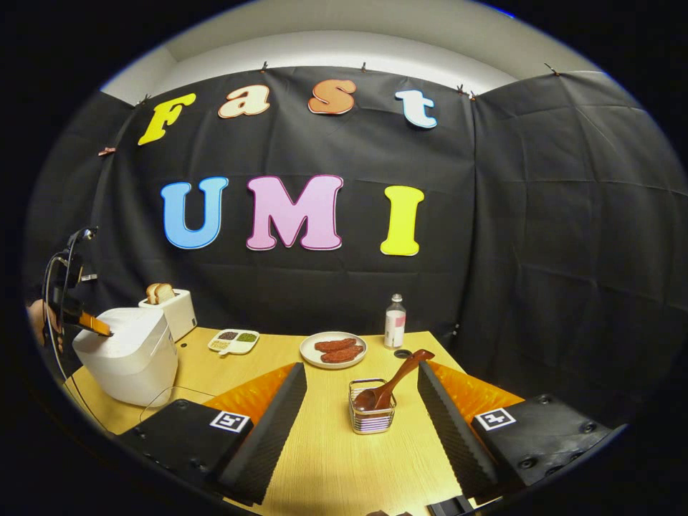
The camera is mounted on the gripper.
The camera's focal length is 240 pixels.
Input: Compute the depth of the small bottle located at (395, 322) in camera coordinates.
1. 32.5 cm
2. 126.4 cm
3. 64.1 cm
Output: 3. 64.1 cm
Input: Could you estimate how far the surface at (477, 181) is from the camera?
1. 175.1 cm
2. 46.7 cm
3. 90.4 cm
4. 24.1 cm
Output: 3. 90.4 cm
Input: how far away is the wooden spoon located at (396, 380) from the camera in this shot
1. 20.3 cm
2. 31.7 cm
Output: 2. 31.7 cm
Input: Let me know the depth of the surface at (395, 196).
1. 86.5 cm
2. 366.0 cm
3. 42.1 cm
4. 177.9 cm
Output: 1. 86.5 cm
